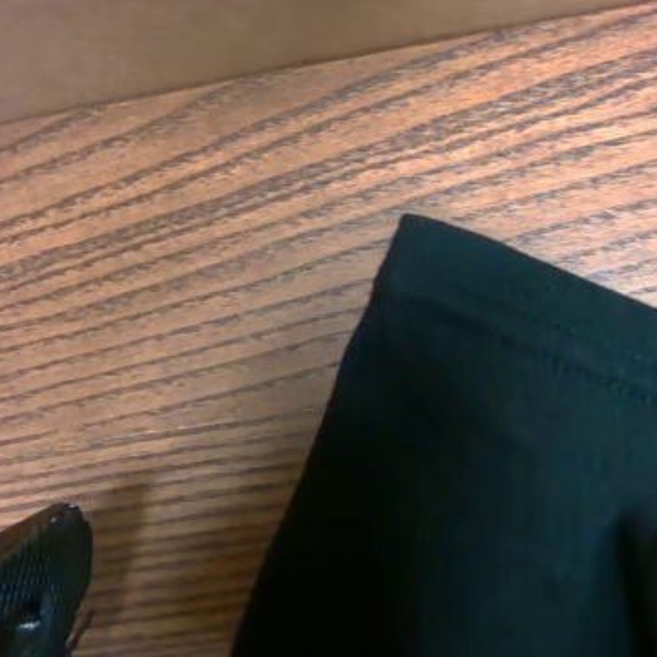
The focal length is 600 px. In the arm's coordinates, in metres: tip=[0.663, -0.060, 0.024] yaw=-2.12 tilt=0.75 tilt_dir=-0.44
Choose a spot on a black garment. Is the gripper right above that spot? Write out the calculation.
Black garment: at (542, 407)
Where the gripper would land: (379, 534)
Gap right in the picture ~ 0.032 m
Gap up in the picture ~ 0.024 m
Picture right, in the arm's axes = (cos(yaw), sin(yaw)) = (cos(-2.12), sin(-2.12)) = (-0.522, -0.853)
Picture up, in the arm's axes = (-sin(yaw), cos(yaw)) = (0.853, -0.522)
Move = gap right * picture right + gap up * picture up = 0.032 * (-0.522, -0.853) + 0.024 * (0.853, -0.522) = (0.004, -0.040) m
New position = tip + move = (0.663, -0.060) + (0.004, -0.040) = (0.667, -0.100) m
Distance to move = sqrt(0.004**2 + (-0.040)**2) = 0.040 m
Lined up (within 0.02 m)? 0.040 >= 0.02, so no
